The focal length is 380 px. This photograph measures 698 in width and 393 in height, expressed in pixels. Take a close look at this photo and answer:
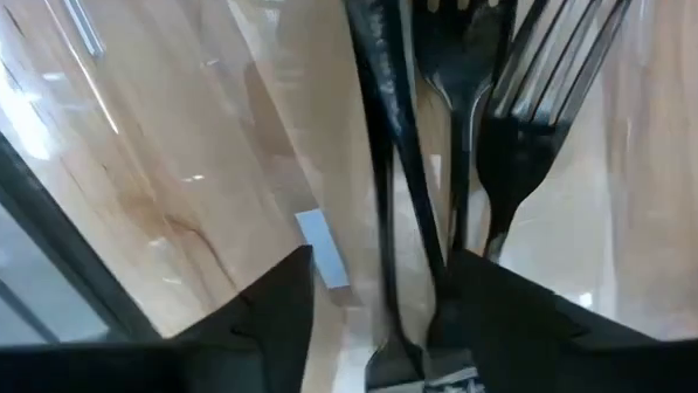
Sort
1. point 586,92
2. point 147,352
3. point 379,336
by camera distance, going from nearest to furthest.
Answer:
1. point 147,352
2. point 586,92
3. point 379,336

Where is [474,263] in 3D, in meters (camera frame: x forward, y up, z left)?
(0.092, -0.017, -0.031)

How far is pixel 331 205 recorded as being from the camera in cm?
12.1

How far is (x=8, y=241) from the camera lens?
0.146 m

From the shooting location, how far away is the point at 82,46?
10.8cm

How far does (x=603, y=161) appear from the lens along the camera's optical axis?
10.0 cm

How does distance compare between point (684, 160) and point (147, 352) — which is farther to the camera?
point (684, 160)

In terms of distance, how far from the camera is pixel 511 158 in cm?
9.9

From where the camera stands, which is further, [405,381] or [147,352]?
[405,381]

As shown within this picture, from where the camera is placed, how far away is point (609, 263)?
0.118 m

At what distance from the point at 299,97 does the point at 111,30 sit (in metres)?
0.055

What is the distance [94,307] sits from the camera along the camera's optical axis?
6.21 inches

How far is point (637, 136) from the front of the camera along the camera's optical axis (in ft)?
0.328

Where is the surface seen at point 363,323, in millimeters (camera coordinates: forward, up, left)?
(142, -48, -5)

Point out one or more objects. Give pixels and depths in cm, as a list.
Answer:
- dark forks (525,90): 9.1 cm

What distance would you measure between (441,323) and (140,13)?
12.8 cm

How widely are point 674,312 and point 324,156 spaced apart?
12.8cm

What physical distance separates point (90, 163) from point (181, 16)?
6.0 centimetres
